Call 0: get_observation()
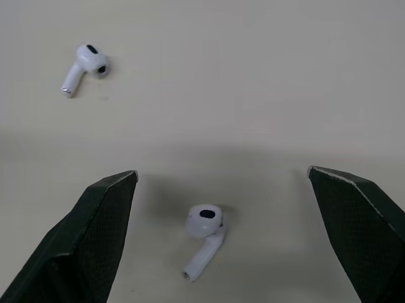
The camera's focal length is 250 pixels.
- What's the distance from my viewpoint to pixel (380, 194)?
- 2.7 inches
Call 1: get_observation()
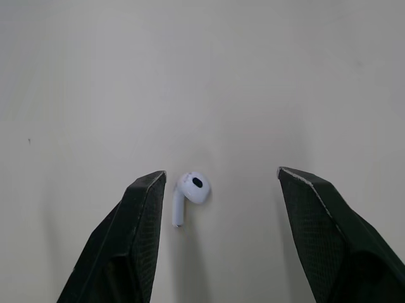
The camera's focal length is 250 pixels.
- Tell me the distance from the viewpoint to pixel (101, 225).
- 2.6 inches
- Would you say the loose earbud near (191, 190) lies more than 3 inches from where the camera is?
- yes
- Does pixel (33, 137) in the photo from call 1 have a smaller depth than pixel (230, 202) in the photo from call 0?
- no
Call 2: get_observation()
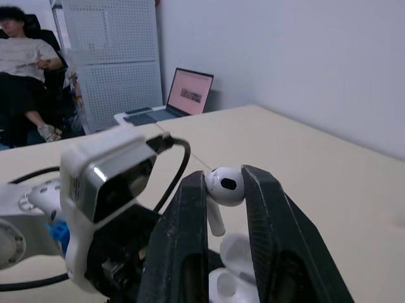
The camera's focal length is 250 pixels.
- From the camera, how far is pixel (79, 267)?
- 6.0 inches
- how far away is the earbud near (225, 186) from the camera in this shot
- 3.8 inches
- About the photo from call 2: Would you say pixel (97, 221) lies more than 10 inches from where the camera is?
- no
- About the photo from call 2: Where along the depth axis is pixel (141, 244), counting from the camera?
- 6.0 inches
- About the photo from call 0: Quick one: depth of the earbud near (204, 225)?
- 4.1 inches
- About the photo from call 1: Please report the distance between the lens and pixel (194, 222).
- 5.0 inches
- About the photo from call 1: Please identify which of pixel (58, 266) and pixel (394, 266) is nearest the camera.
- pixel (394, 266)
